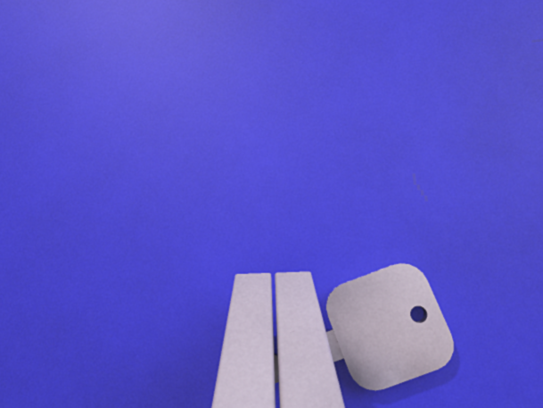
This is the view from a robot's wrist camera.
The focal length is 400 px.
how much deeper in the frame is the spot at pixel [20, 92] than the key at pixel [386, 328]
Answer in a sentence. -> The distance from the camera to the spot at pixel [20, 92] exceeds that to the key at pixel [386, 328] by 0.025 m.
From the camera, how far is the spot at pixel [227, 262]? Answer in a sentence. -> In this image, the depth of the spot at pixel [227, 262] is roughly 0.106 m.
So how far away from us is the spot at pixel [55, 240] in this picture? Answer in a sentence. -> The spot at pixel [55, 240] has a depth from the camera of 0.111 m.
Tell me the distance between the spot at pixel [20, 92] and the key at pixel [386, 328]. Answer in a sentence. -> distance from the spot at pixel [20, 92] to the key at pixel [386, 328] is roughly 0.123 m
Distance, the spot at pixel [456, 95] to the spot at pixel [351, 54]? Answer in a sentence. -> Going straight from the spot at pixel [456, 95] to the spot at pixel [351, 54] covers 0.030 m.
